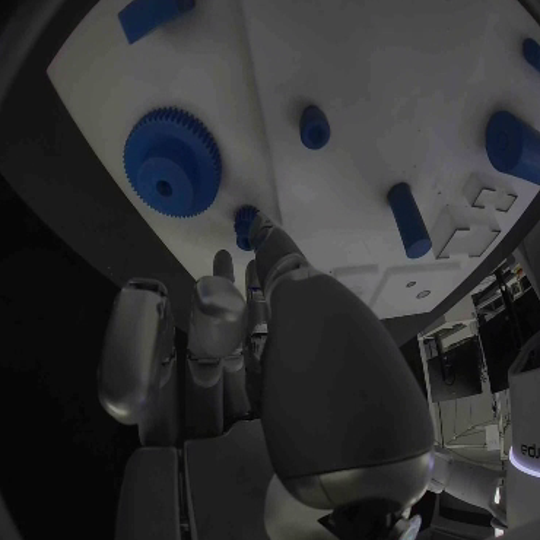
Prompt: Where in the image can you see a toothed blue gear?
Response: x=164, y=161

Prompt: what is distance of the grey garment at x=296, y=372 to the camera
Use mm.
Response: I don't see the grey garment anywhere in the frame.

